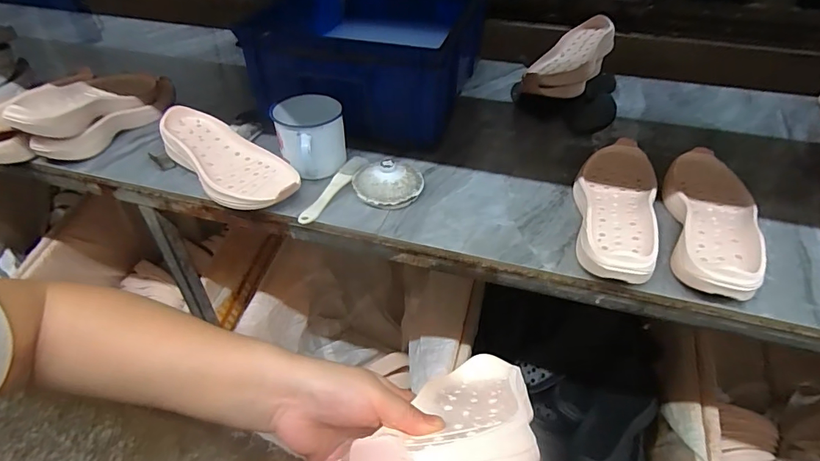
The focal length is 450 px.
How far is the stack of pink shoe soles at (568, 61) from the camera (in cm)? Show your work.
Edge pixels: (525, 93), (609, 17)
Actual size across the line of sight ≈ 22.4 cm
Size in pixels = √((609 - 525)² + (93 - 17)²) = 113 px
Depth = focal length × actual size / size in pixels = 450 × 22.4 / 113 = 89.2 cm
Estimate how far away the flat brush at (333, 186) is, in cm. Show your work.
Edge pixels: (363, 157), (300, 223)
Actual size across the line of sight ≈ 13.4 cm
Size in pixels = √((363 - 300)² + (223 - 157)²) = 91 px
Depth = focal length × actual size / size in pixels = 450 × 13.4 / 91 = 66.3 cm
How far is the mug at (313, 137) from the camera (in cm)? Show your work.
Edge pixels: (308, 93), (308, 180)
Actual size across the line of sight ≈ 13.1 cm
Size in pixels = 180 - 93 = 87 px
Depth = focal length × actual size / size in pixels = 450 × 13.1 / 87 = 67.8 cm
